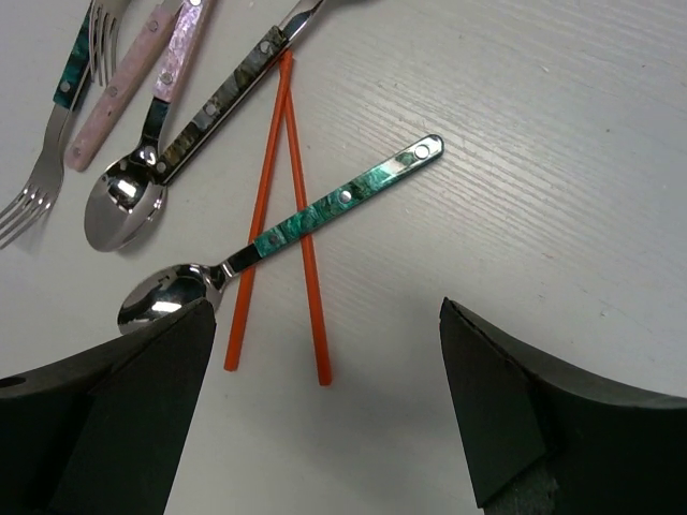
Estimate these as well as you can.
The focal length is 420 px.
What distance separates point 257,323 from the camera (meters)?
0.253 m
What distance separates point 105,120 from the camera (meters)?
0.257 m
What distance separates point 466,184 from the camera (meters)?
0.223 m
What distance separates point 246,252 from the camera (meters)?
0.241 m
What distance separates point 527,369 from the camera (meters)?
0.087 m
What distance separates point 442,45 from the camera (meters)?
0.221 m
